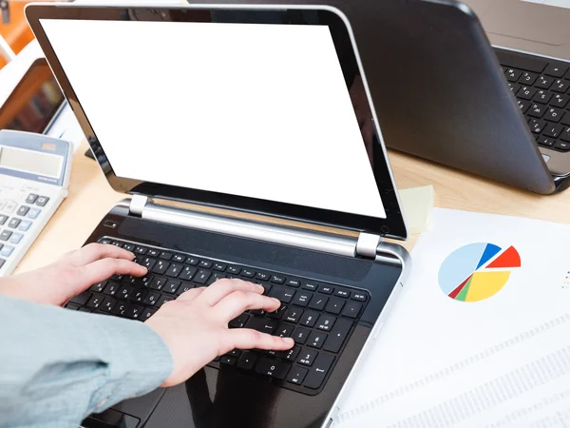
Query: how long is the thing, the laptop keyboard at pixel (294,318)
Result: 27.4cm
Query: Distance of the laptop screen at pixel (222,107) from the lens?
Result: 106.1cm
